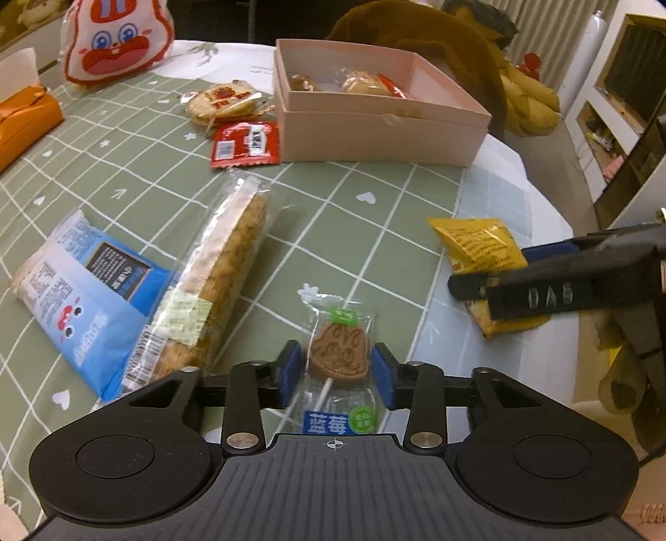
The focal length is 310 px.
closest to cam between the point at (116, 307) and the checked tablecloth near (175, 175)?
That's the point at (116, 307).
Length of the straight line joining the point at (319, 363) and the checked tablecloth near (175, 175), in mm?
I get 210 mm.
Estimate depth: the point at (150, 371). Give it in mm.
I'd say 123 mm.
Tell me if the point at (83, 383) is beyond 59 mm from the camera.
Yes
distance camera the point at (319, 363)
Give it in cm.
Roughly 14.7 cm from the viewpoint.
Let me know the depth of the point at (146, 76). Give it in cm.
It's about 37.0 cm away.
